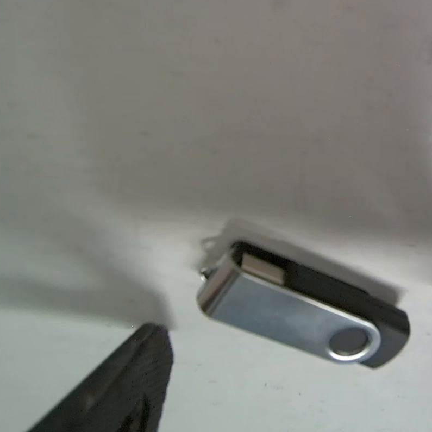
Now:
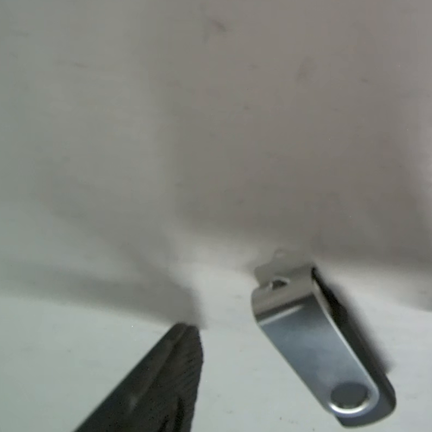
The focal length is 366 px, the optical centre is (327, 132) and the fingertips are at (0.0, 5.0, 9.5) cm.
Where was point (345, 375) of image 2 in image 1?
[333, 326]
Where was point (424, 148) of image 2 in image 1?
[413, 86]
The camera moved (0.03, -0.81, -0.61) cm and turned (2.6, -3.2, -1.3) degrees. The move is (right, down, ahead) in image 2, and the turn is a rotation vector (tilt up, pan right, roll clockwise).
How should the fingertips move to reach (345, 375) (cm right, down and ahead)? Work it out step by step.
Match in image 1: (333, 326)
Lens distortion: small, but non-square pixels can throw off triangulation
Estimated depth ≈ 9.8 cm
Right of the camera ≈ 0.5 cm
Down from the camera ≈ 6.1 cm
From the fingertips = (right, down, depth) - fingertips = (0.5, 6.1, 9.8) - (0.0, 5.0, 9.5) = (0.5, 1.1, 0.3) cm
Would closing now pinch that exact spot? maybe
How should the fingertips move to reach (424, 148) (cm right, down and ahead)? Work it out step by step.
Match in image 1: (413, 86)
Lens distortion: small, but non-square pixels can throw off triangulation
Estimated depth ≈ 8.0 cm
Right of the camera = (x - centre x) · depth / focal length = (424 - 327) · 8.0 / 366 = 2.1 cm
Down from the camera = (y - centre y) · depth / focal length = (148 - 132) · 8.0 / 366 = 0.3 cm
From the fingertips = (right, down, depth) - fingertips = (2.1, 0.3, 8.0) - (0.0, 5.0, 9.5) = (2.1, -4.7, -1.5) cm
Would closing now pinch that exact spot? no
